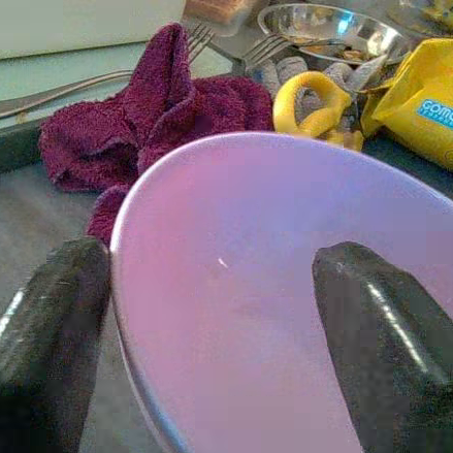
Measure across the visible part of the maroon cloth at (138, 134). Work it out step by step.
Actual size ≈ 11.4 cm
Edge pixels: (62, 188), (220, 76)
Apparent size = √((220 − 62)² + (188 − 76)²) = 194 px
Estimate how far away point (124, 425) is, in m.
0.141
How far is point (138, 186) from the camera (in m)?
0.111
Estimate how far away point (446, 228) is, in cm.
14.6
